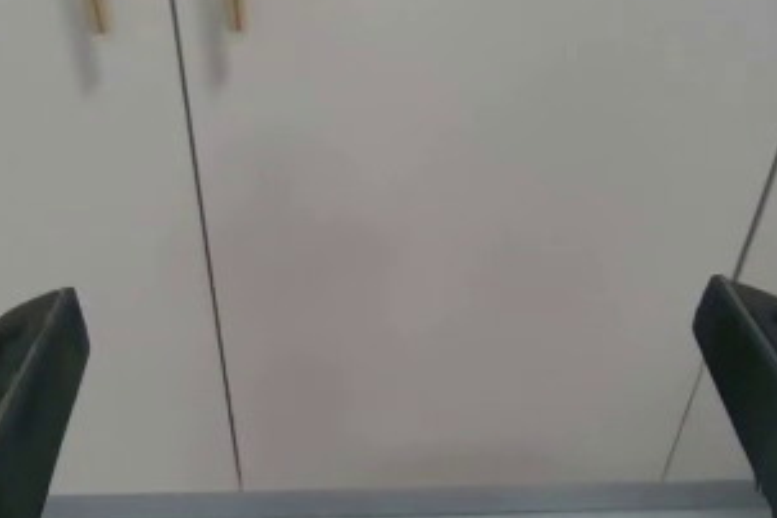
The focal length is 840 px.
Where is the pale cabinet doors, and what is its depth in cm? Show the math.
Pixel: (491, 183)
Edge pixels: (206, 183), (760, 183)
Size in the image = 760 - 206 = 554 px
Actual size ≈ 38.3 cm
Depth = focal length · actual size / size in the image = 840 · 38.3 / 554 = 58.1 cm
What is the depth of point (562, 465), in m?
0.759
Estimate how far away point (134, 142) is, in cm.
54.2
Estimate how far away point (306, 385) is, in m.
0.688
